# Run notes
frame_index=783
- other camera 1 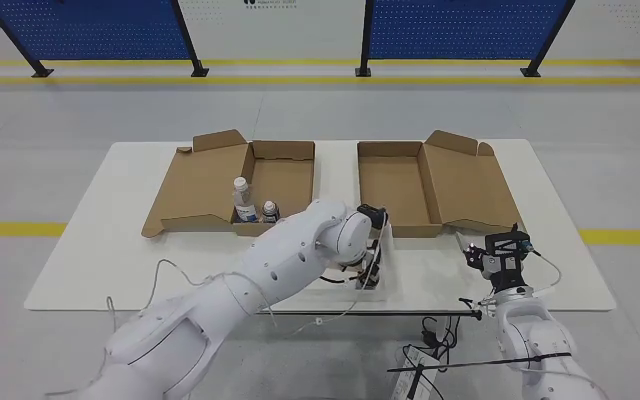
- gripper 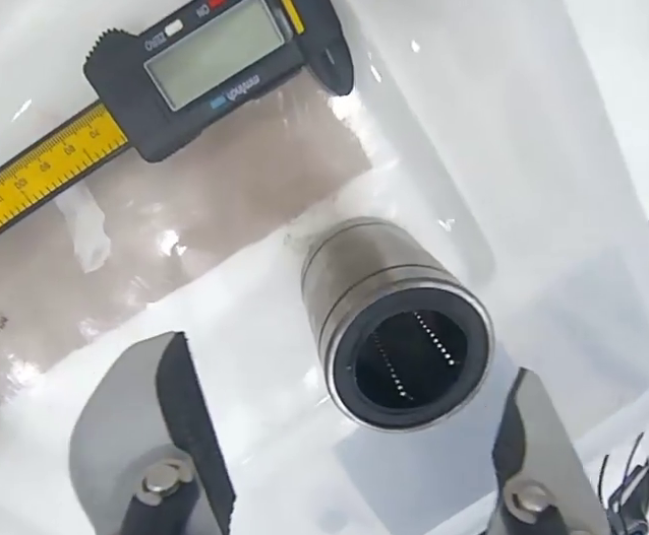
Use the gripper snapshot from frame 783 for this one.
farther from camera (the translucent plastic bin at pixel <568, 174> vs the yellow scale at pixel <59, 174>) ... translucent plastic bin
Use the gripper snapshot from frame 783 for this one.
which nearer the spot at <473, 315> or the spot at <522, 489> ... spot at <522, 489>
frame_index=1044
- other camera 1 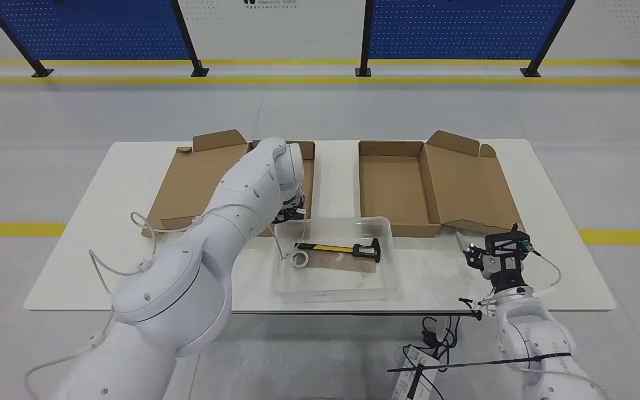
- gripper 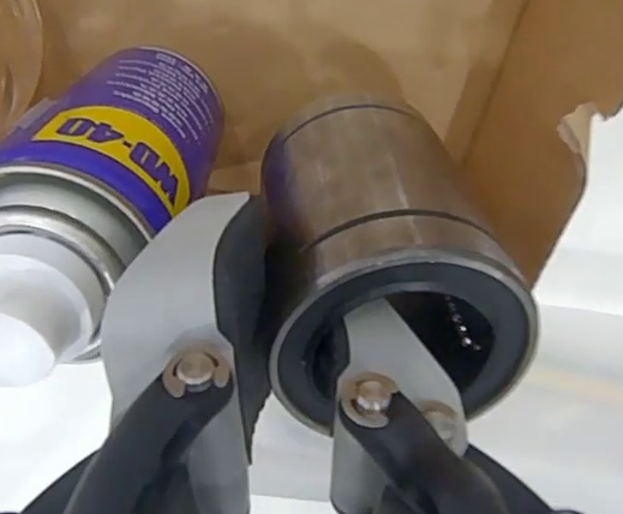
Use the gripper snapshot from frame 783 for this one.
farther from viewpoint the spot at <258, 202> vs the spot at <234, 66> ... spot at <258, 202>
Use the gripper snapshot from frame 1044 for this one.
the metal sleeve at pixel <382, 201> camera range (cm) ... 11.8
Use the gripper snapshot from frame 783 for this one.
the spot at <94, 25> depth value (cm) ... 17.1
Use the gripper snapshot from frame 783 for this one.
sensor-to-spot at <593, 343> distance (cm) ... 14.8
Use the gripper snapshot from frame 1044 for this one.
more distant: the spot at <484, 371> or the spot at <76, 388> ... spot at <76, 388>
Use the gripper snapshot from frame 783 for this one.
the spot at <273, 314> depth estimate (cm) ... 20.6
